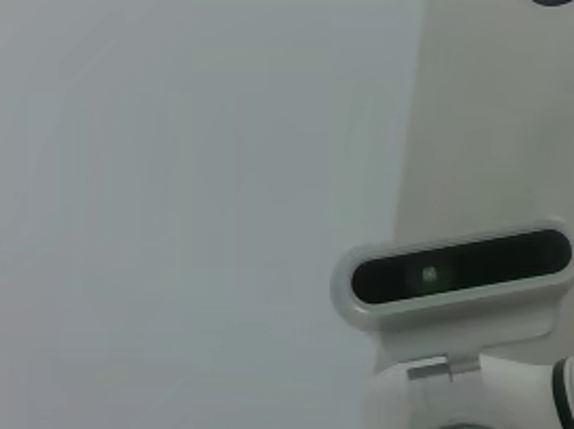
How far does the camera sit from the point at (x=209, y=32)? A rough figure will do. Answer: 90 centimetres
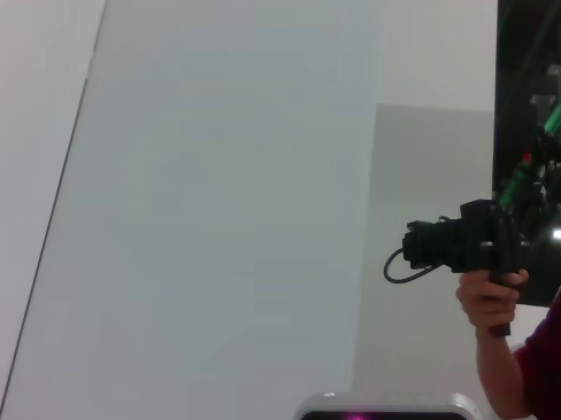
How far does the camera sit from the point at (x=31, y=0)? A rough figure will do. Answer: 74 centimetres
